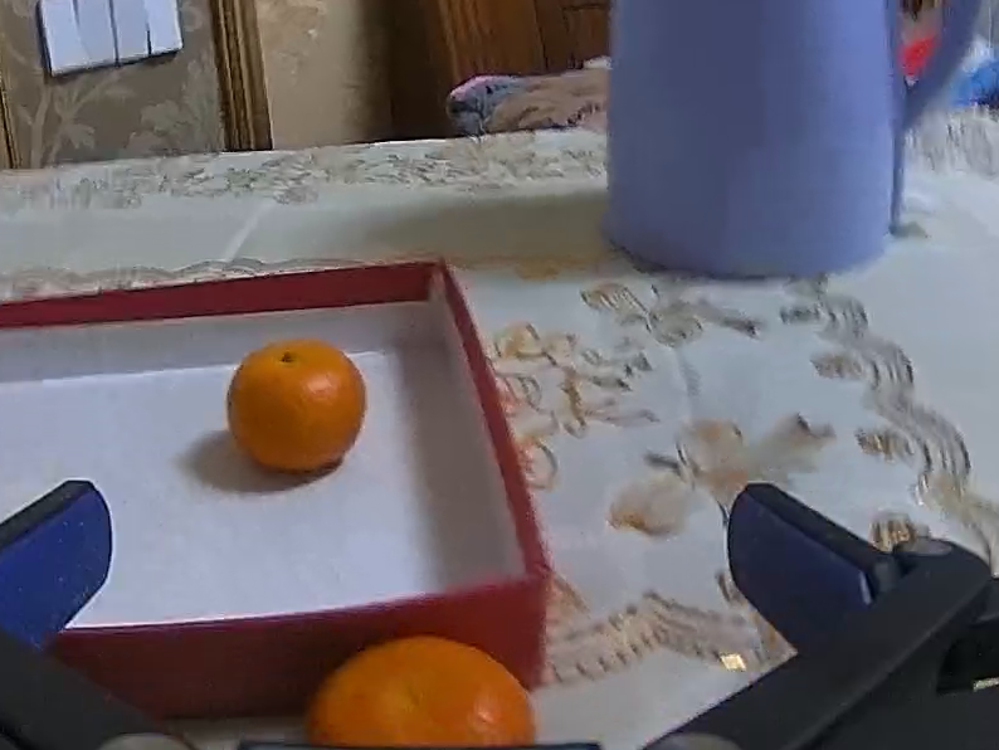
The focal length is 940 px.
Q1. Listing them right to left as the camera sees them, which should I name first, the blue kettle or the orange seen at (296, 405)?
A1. The blue kettle.

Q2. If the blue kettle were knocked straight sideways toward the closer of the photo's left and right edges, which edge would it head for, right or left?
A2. Right.

